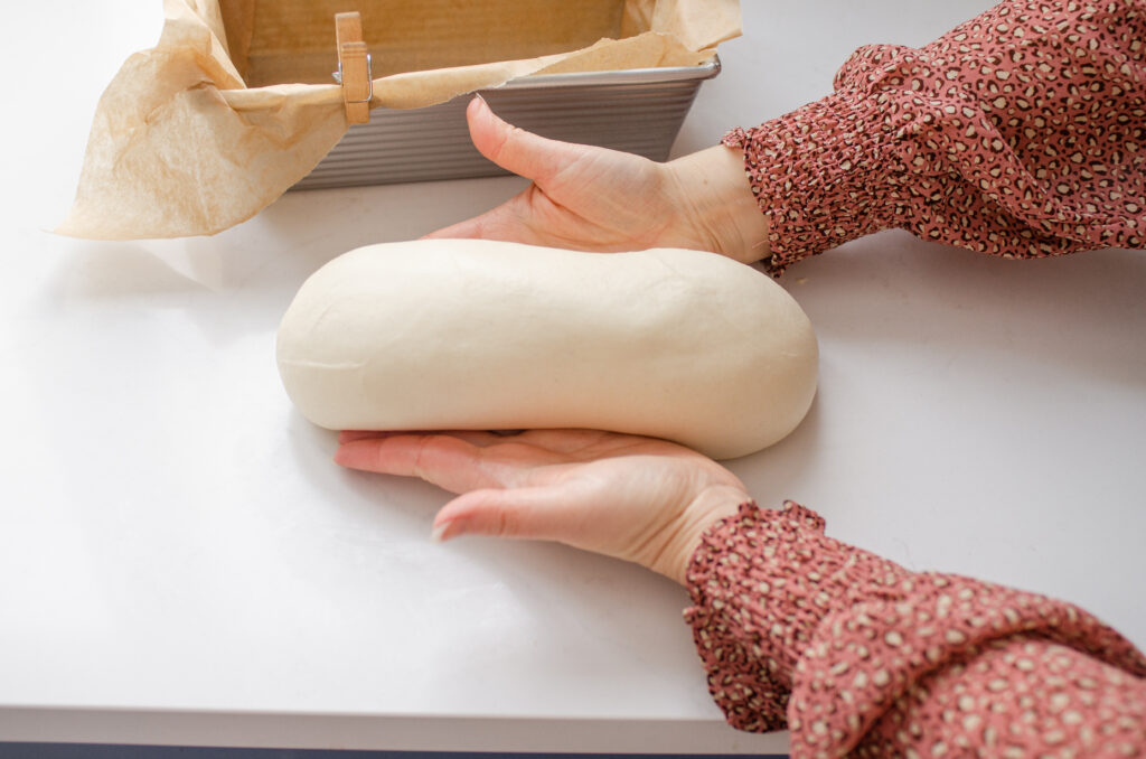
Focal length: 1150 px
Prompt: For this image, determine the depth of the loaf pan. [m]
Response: It's about 0.614 metres away.

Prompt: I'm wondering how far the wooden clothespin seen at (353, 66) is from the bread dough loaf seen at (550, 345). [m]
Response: It comes to 0.181 metres.

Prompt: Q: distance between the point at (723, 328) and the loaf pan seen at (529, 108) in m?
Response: Looks like 0.171 metres.

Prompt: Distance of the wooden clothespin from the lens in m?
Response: That's 0.577 metres.

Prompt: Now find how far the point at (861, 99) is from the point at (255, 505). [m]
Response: Roughly 0.371 metres.

